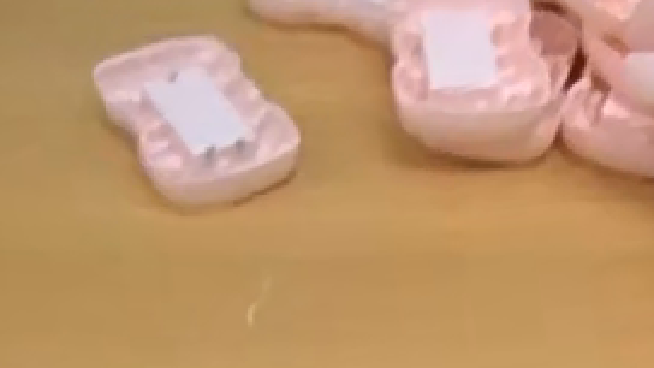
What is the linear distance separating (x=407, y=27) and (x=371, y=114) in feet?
0.118

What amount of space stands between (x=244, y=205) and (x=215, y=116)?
44 mm

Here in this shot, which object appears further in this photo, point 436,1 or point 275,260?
point 436,1

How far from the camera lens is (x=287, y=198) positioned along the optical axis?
501 millimetres

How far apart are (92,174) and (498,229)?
149 millimetres

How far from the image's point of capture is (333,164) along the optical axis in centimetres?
51.7

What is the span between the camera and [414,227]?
0.492 m

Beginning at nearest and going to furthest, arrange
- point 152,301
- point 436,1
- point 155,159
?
point 152,301
point 155,159
point 436,1

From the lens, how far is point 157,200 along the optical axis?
0.497 metres

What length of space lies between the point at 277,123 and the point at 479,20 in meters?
0.095

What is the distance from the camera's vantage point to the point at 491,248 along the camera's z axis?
483mm

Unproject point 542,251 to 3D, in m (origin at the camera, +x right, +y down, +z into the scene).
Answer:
(0.074, 0.023, 0.482)

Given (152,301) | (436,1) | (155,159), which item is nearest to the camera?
(152,301)

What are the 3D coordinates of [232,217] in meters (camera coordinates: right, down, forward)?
(-0.034, 0.012, 0.490)

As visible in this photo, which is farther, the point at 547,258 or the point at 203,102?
the point at 203,102

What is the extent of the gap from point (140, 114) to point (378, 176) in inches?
3.67

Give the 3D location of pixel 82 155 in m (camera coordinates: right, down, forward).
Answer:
(-0.091, -0.011, 0.520)

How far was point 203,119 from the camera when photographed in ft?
1.710

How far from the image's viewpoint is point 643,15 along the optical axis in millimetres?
506

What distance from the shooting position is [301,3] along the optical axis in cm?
60.2

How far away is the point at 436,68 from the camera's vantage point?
1.727 feet

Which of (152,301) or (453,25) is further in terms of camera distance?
(453,25)

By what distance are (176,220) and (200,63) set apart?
0.088 meters
